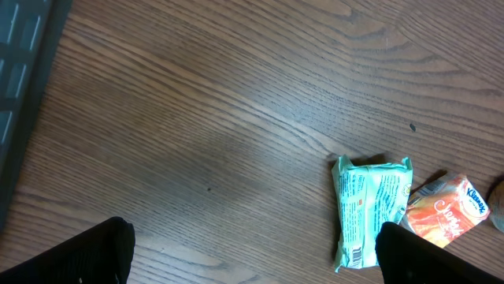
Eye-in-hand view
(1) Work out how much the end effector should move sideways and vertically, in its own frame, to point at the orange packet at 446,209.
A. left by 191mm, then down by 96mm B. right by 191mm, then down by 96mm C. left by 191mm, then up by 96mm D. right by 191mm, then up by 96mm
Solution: B.
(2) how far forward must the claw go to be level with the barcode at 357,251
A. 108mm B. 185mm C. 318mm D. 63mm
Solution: A.
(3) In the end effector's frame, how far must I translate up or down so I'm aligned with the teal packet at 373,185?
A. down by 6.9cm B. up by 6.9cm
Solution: A.
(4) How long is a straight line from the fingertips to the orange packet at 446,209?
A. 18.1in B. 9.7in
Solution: B.
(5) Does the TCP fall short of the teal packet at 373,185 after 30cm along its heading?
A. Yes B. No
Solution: B.
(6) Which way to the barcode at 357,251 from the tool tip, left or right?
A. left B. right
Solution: B.
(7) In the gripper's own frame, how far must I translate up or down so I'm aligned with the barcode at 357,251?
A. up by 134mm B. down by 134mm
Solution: B.
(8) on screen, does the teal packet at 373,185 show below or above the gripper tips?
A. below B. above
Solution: B.
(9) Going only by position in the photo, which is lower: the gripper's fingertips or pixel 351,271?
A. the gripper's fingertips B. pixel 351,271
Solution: B.
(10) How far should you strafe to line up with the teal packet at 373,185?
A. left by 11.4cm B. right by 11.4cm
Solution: B.
